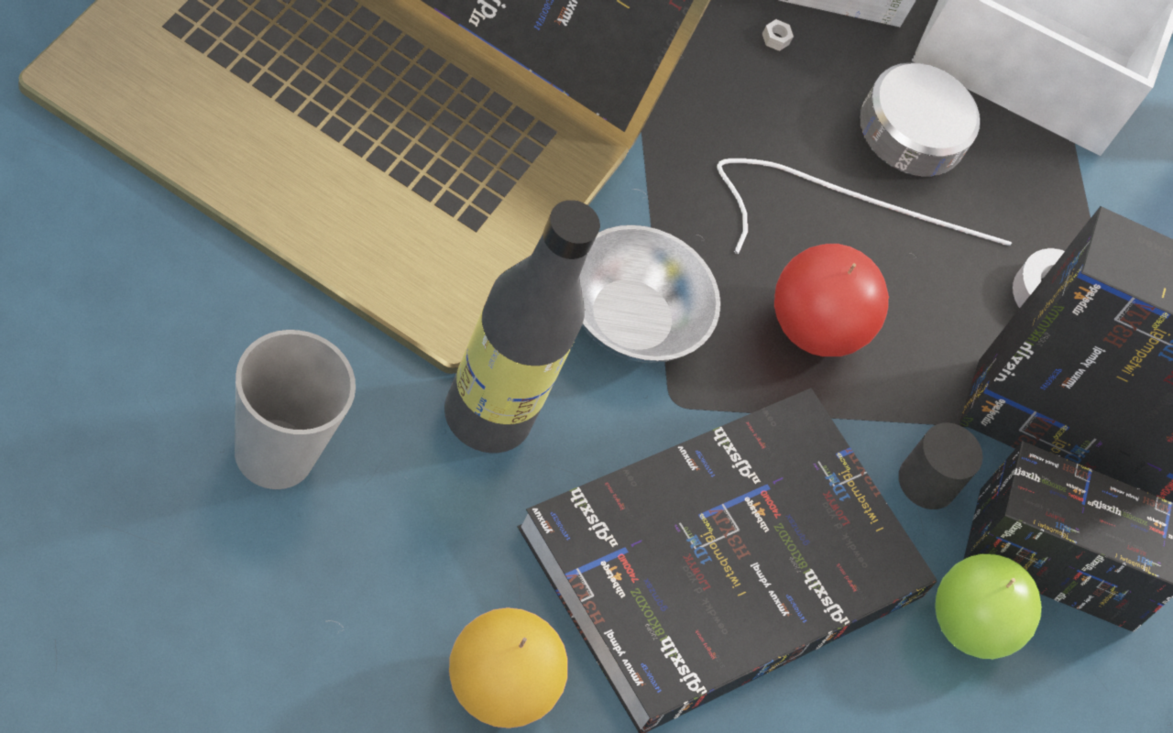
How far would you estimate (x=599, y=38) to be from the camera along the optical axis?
5.309ft

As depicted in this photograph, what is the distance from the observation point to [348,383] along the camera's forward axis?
1412 millimetres

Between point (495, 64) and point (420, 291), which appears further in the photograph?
point (495, 64)

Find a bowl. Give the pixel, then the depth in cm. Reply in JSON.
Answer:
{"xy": [647, 295], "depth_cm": 160.8}

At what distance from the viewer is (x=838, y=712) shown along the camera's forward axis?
148.8cm

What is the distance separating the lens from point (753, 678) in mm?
1479

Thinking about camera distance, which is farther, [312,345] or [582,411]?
[582,411]

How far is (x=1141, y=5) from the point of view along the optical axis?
5.903ft

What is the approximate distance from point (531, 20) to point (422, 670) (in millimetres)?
482

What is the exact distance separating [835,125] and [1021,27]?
15.5 centimetres

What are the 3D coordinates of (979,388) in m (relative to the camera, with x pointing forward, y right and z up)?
(1.612, 0.273, -0.015)

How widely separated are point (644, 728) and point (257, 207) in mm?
435

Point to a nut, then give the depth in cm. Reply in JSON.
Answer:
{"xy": [780, 30], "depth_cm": 176.3}

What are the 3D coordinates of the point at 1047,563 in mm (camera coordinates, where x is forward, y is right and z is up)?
(1539, 306, -131)

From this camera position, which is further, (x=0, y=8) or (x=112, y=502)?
(x=0, y=8)

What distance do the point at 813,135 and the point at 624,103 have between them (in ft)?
0.54

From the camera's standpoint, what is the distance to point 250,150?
62.02 inches

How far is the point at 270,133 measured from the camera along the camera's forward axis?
5.206ft

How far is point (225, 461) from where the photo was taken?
1466 mm
